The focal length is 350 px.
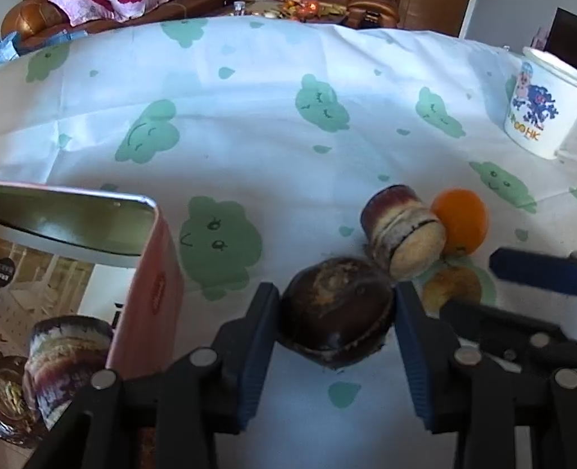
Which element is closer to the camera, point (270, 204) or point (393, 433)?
point (393, 433)

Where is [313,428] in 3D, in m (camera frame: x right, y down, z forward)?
(0.007, 0.076, 0.120)

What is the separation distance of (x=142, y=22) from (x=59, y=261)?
2352 mm

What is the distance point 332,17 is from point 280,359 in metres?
2.23

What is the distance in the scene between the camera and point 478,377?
0.07 meters

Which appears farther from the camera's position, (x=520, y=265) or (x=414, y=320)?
(x=520, y=265)

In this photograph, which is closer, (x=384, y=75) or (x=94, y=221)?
(x=94, y=221)

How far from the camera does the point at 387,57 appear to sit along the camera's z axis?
0.30 meters

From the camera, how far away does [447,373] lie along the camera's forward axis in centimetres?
7.2

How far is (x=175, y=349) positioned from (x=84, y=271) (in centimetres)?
6.7

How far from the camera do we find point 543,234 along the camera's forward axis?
197 mm

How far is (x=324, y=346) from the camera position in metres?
0.11

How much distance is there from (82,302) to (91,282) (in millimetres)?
12

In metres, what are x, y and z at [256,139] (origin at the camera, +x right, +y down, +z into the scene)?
(-0.024, -0.068, 0.243)

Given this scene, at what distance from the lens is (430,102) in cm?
31.0

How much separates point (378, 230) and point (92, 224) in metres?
0.14

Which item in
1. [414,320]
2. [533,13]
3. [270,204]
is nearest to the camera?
[414,320]

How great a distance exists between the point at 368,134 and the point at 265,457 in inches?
9.41

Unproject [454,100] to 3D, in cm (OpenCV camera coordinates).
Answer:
(17.3, -14.1, 31.3)

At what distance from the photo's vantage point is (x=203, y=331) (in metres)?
0.15

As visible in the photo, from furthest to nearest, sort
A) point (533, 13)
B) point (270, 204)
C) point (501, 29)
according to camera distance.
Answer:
point (501, 29) → point (533, 13) → point (270, 204)

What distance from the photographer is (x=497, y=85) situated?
12.86 inches

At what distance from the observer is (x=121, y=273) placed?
0.16 metres
